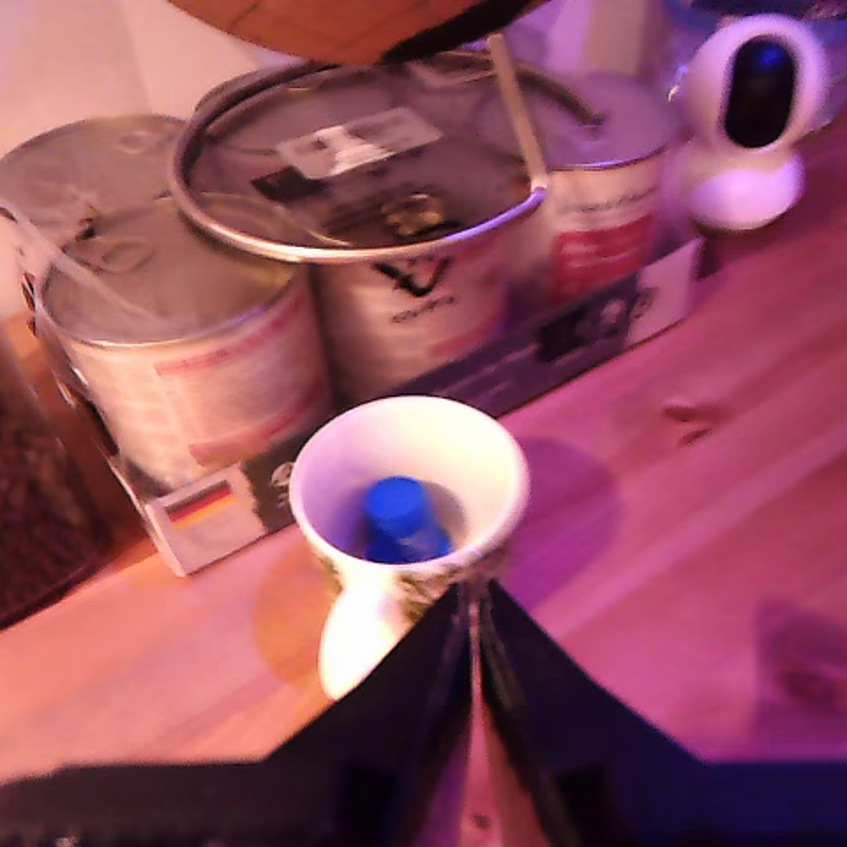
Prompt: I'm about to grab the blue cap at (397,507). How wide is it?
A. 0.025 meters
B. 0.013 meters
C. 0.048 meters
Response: A

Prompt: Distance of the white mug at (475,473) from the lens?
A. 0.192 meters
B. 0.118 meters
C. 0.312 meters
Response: C

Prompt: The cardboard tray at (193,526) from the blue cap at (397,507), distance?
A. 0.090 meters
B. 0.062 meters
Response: A

